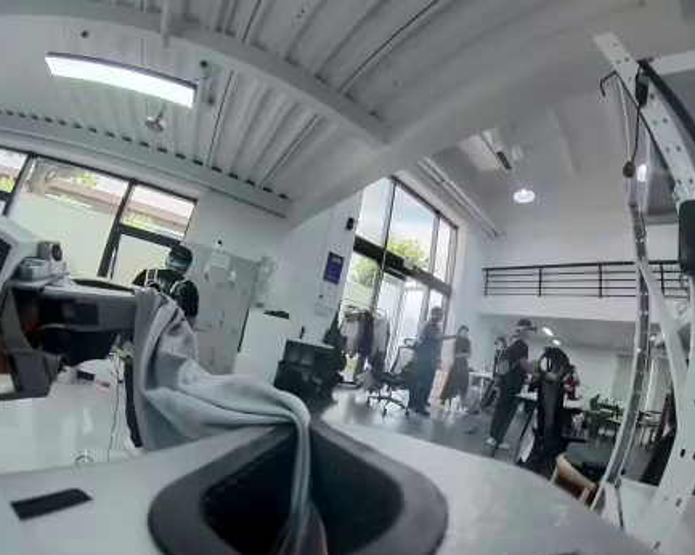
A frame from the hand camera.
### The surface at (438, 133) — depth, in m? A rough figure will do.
Along the camera's viewing axis, the surface at (438, 133) is 1.48 m out.

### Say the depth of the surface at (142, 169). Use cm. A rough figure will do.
The surface at (142, 169) lies at roughly 223 cm from the camera.

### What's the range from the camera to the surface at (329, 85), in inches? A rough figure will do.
Measured from the camera, the surface at (329, 85) is 59 in away.

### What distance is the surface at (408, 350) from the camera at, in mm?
In this image, the depth of the surface at (408, 350) is roughly 4125 mm.

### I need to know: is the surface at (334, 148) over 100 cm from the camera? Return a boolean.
true

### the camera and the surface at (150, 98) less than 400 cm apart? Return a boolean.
true

